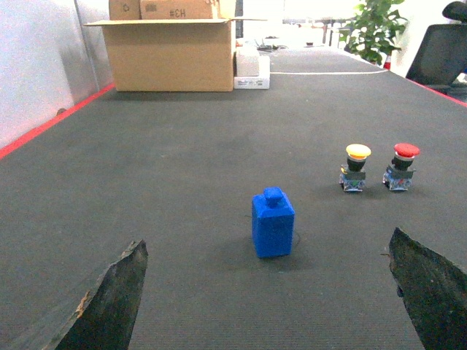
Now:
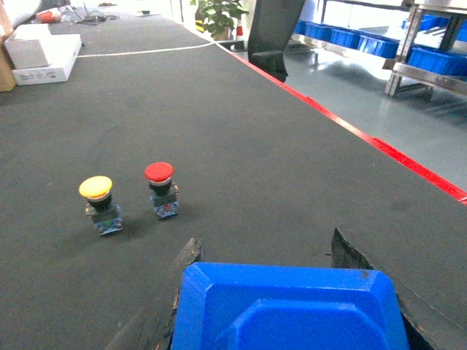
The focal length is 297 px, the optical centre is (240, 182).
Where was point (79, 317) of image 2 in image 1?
[351, 236]
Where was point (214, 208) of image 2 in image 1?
[440, 193]
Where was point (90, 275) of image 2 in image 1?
[348, 213]
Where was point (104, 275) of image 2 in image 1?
[359, 216]
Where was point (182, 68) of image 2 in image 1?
[364, 87]
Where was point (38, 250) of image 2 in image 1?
[301, 190]
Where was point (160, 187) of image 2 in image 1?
[405, 161]
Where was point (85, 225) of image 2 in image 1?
[329, 183]
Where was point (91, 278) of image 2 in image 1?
[349, 215]
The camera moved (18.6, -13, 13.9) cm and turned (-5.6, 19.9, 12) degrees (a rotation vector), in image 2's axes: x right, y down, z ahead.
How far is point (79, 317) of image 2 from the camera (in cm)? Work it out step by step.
In image 1: (351, 236)
Lens distortion: small
Corrected for the turn = (351, 236) rotated by (5.6, -19.9, -12) degrees = (248, 192)
Parallax in x = 248 − 79 = 169 px
Pixels from centre = 248 − 240 = 8 px
Depth = (focal length × move right − pixels from centre × move ahead) ÷ parallax = (297 × 18.6 − 8 × 13.9) ÷ 169 = (5524.2 − 111.2) ÷ 169 = 5413 ÷ 169 = 32.0 cm
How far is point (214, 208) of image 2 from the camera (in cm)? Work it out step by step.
In image 1: (440, 193)
Lens distortion: small
Corrected for the turn = (440, 193) rotated by (5.6, -19.9, -12) degrees = (311, 138)
Parallax in x = 311 − 214 = 97 px
Pixels from centre = 311 − 240 = 71 px
Depth = (focal length × move right − pixels from centre × move ahead) ÷ parallax = (297 × 18.6 − 71 × 13.9) ÷ 97 = (5524.2 − 986.9) ÷ 97 = 4537.3 ÷ 97 = 46.8 cm
